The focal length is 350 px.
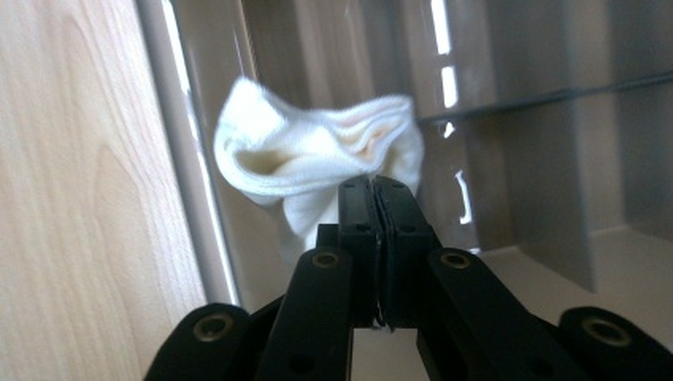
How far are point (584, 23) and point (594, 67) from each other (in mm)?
22

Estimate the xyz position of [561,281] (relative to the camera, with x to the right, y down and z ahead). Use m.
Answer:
(0.119, 0.048, 0.181)

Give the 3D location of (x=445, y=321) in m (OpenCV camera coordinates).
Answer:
(0.020, 0.024, 0.064)

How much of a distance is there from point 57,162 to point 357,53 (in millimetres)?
149

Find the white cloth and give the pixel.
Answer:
(318,159)

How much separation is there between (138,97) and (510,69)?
0.18m

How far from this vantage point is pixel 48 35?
0.501ft

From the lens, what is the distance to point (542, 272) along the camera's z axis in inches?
7.06

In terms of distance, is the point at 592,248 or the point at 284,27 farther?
the point at 592,248

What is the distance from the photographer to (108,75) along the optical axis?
6.15 inches

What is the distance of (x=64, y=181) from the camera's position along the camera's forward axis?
6.34 inches

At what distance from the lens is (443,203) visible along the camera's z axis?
0.17 m

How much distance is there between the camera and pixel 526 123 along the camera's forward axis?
17.0 cm

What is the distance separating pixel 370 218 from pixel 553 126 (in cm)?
13.6

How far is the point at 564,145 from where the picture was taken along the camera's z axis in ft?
0.57

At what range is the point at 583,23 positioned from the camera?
166 mm

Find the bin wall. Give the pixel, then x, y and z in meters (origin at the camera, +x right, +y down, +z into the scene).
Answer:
(186, 167), at (-0.071, -0.011, 0.163)
